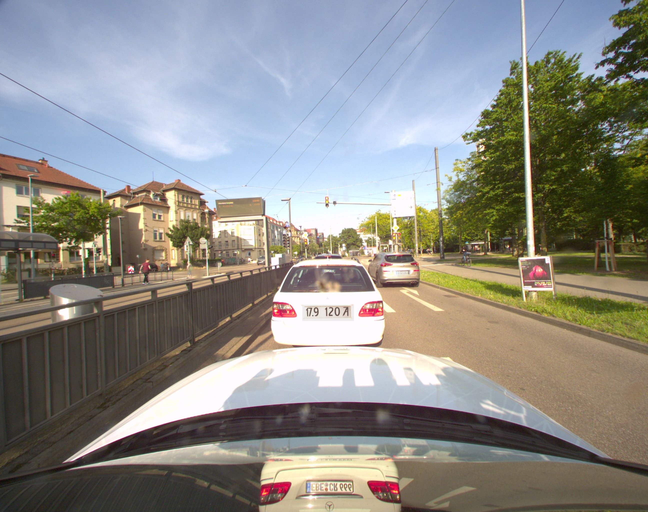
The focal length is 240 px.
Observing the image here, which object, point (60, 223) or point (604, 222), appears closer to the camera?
point (604, 222)

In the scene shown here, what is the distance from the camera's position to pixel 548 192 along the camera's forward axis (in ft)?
45.3

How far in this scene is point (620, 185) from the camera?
42.1ft

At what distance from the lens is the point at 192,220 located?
165 ft

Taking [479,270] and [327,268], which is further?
[479,270]

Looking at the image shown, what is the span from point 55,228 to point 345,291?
3877cm

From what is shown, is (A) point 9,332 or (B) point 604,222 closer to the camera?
(A) point 9,332

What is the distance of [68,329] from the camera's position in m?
6.07

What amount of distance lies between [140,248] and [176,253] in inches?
222

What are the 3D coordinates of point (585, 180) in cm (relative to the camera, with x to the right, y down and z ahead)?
(1306, -370, 1234)

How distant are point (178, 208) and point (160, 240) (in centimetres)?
694

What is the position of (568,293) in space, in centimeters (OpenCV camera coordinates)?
(685, 110, 690)

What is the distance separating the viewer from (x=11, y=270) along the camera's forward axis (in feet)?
90.5

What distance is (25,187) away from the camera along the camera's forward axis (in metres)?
31.6

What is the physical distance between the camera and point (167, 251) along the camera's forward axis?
1872 inches

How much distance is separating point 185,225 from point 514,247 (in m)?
48.0

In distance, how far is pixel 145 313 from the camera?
2791 millimetres

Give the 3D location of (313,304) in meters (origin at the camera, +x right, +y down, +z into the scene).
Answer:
(-0.21, 0.70, 3.46)

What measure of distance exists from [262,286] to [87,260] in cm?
3525

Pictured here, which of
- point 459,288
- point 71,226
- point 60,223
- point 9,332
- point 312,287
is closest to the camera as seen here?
point 312,287

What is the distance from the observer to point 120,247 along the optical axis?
45012 mm

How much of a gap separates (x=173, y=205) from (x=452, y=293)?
52483 millimetres

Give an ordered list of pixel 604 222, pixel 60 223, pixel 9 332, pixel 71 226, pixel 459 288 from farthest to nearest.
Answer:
pixel 71 226
pixel 60 223
pixel 604 222
pixel 459 288
pixel 9 332
